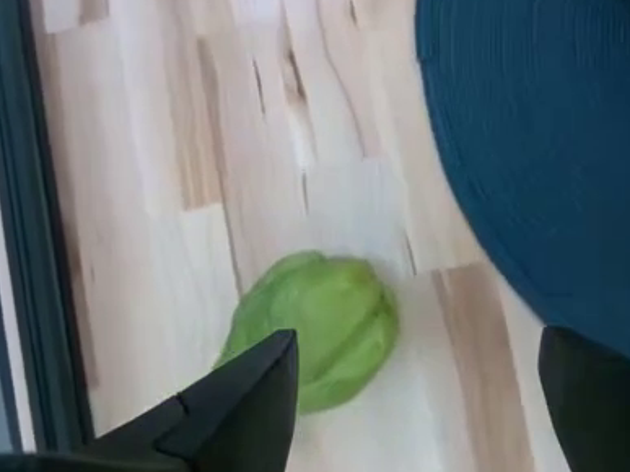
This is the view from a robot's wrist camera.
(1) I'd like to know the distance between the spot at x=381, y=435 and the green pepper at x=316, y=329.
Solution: 8.2 cm
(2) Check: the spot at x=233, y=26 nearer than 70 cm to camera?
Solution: Yes
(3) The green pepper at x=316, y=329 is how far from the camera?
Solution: 21.2 cm
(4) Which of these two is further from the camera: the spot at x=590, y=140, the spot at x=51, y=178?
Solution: The spot at x=51, y=178
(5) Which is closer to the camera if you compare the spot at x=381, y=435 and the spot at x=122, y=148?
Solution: The spot at x=381, y=435
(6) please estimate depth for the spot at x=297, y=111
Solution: 28.1 cm
